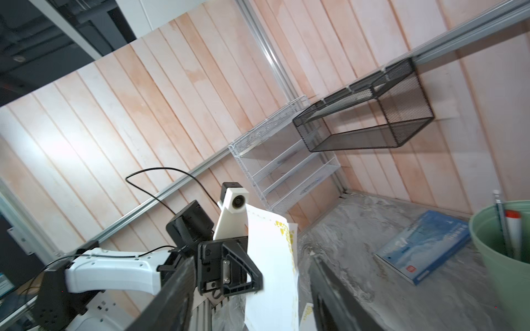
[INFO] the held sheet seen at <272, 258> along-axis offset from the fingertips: 7.1 cm
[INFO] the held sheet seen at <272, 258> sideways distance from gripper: 1.8 cm right
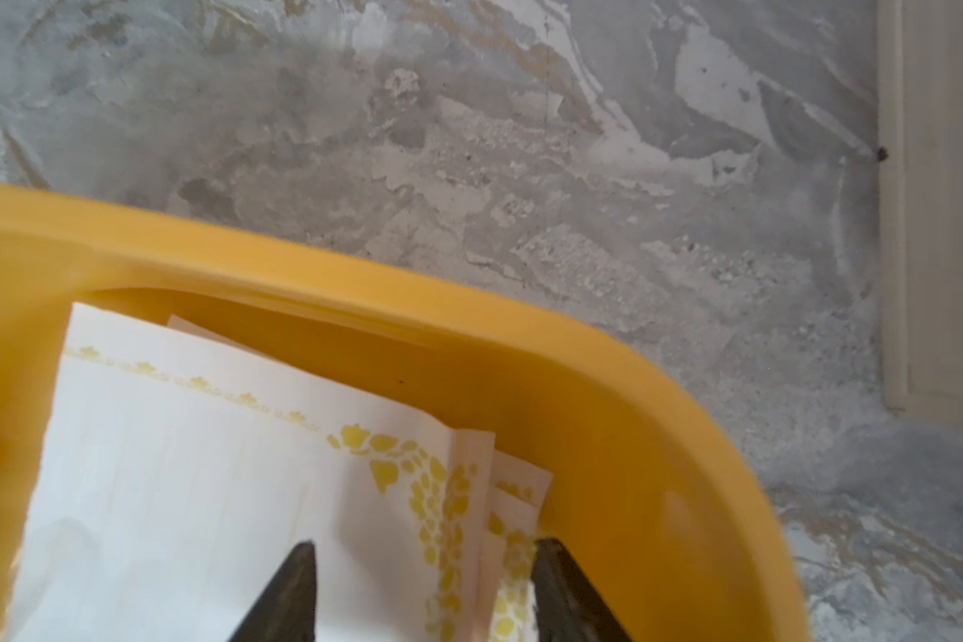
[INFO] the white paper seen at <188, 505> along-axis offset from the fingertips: 1.5 cm
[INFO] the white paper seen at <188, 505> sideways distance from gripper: 5.6 cm left
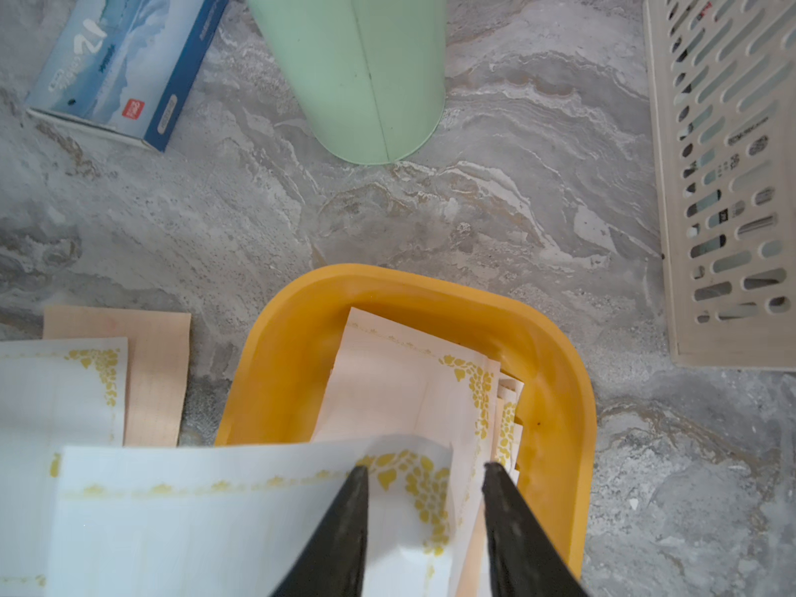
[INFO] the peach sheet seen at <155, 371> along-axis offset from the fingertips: 11.4 cm
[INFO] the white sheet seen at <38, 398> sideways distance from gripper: 26.3 cm left
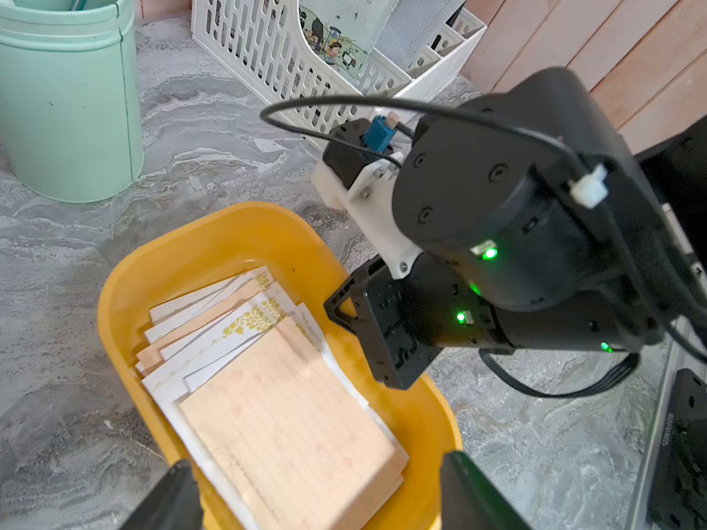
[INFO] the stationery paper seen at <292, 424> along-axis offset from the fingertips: 13.5 cm
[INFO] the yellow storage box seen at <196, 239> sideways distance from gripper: 9.0 cm left
